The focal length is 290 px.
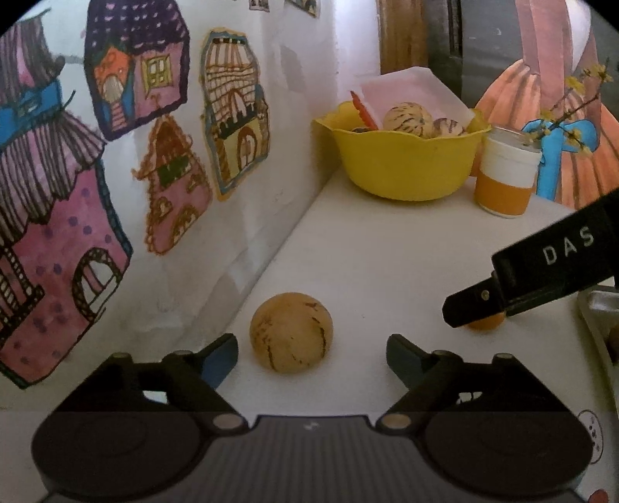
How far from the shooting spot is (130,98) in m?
0.075

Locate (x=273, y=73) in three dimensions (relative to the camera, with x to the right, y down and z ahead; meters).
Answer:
(-0.031, -0.159, 0.194)

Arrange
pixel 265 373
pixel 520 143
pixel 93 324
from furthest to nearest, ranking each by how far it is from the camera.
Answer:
1. pixel 520 143
2. pixel 265 373
3. pixel 93 324

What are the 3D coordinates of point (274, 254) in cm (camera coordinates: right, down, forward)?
(-3.3, -1.3, 25.5)

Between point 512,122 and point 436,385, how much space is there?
0.702 meters

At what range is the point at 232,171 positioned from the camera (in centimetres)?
15.8

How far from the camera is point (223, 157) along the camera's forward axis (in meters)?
0.146

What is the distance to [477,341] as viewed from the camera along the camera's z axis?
0.542 feet

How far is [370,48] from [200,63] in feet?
1.200

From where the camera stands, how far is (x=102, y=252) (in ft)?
0.271

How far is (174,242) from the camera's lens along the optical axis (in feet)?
0.385

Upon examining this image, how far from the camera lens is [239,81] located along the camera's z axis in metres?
0.149

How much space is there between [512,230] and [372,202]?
0.576ft

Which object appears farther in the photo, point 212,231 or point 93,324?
point 212,231

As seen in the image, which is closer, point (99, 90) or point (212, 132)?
point (99, 90)

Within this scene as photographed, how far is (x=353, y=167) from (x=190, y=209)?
229mm

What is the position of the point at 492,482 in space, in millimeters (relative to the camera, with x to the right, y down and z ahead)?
(32, 38, 32)

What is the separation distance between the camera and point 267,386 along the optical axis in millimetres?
152

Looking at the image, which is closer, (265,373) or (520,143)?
(265,373)

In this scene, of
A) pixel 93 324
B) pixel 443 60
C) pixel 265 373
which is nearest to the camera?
pixel 93 324

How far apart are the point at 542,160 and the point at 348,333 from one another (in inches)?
27.65

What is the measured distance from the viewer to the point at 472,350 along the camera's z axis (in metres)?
0.161

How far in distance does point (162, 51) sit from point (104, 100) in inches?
1.48
